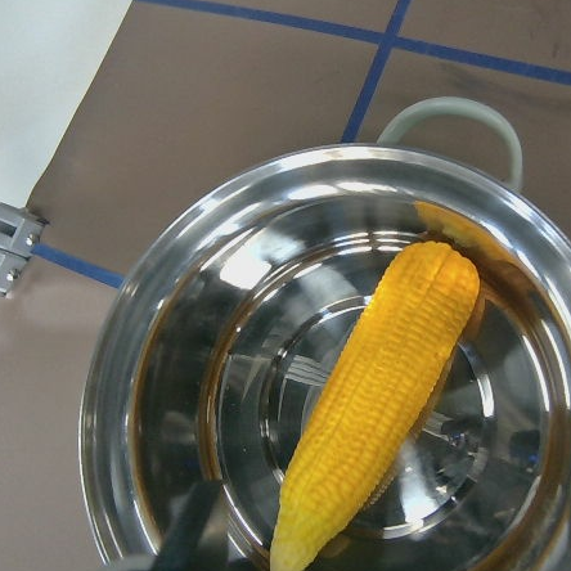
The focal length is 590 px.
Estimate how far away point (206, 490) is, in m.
0.14
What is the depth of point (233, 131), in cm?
45.3
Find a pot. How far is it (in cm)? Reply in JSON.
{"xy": [228, 327], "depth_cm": 34.1}
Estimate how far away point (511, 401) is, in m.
0.31
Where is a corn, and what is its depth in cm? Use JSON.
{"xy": [378, 387], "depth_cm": 28.9}
